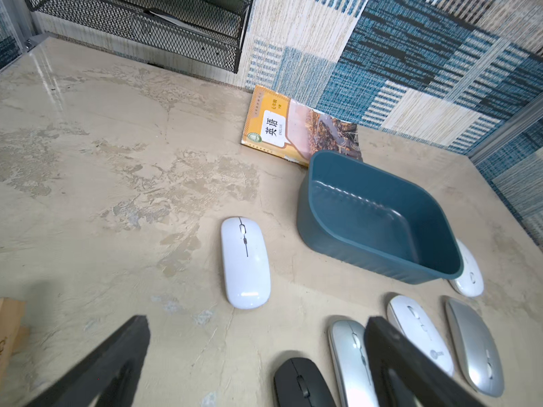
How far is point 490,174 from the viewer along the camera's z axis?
0.738 meters

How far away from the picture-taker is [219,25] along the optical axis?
0.437 metres

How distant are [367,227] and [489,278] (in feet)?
0.838

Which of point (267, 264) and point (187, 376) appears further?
point (267, 264)

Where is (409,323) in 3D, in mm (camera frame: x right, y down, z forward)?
(175, 144, 306)

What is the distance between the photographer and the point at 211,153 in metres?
0.380

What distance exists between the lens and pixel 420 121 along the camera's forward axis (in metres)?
0.665

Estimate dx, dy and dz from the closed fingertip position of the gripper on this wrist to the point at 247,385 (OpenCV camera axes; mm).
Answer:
(-19, 119, 131)

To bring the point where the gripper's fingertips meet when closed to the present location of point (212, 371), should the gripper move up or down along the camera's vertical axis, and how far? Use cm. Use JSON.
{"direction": "down", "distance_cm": 10.5}

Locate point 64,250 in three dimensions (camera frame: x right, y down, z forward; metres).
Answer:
(-0.221, 0.047, 0.232)

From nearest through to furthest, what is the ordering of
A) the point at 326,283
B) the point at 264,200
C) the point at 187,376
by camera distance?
the point at 187,376 → the point at 326,283 → the point at 264,200

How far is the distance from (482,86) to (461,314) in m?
0.562

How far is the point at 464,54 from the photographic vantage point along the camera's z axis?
54.1 cm

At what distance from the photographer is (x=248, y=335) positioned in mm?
251

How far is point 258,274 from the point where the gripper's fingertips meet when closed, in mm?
173

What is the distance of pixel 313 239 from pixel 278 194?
0.317 ft

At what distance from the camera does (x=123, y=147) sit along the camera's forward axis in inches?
12.84

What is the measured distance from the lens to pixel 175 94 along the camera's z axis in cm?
43.2

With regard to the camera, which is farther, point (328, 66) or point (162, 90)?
point (328, 66)

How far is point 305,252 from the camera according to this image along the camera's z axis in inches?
13.24

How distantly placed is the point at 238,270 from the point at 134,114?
1.013 ft

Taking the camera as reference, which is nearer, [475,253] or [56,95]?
[56,95]

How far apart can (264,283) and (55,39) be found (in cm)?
57.3

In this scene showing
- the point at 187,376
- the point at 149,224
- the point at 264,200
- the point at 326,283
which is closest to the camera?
the point at 187,376

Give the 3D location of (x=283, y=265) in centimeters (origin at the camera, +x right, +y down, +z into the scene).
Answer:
(1.5, 7.8, 31.3)

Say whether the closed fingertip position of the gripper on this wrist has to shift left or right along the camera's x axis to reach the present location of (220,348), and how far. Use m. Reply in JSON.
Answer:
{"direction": "left", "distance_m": 0.048}

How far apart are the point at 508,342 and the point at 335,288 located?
0.973 ft
